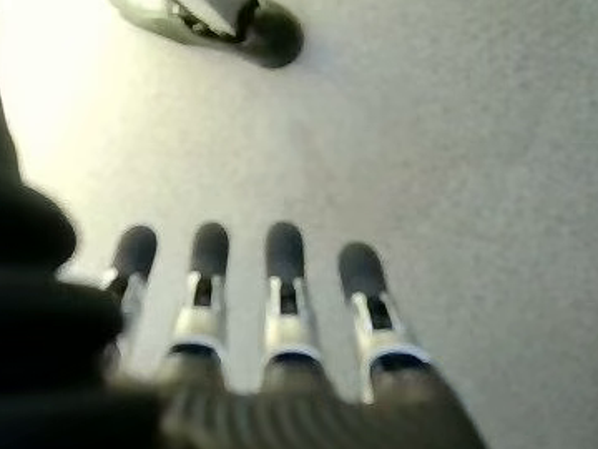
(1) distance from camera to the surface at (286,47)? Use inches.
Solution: I'd estimate 17.1 inches.
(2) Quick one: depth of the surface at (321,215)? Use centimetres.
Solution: The depth is 46.7 centimetres.
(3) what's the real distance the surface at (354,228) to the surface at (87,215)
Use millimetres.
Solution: Around 239 millimetres.
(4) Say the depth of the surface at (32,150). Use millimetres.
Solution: Around 446 millimetres.
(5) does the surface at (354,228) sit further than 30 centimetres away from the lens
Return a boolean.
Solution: True
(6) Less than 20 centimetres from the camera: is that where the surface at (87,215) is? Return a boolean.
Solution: False
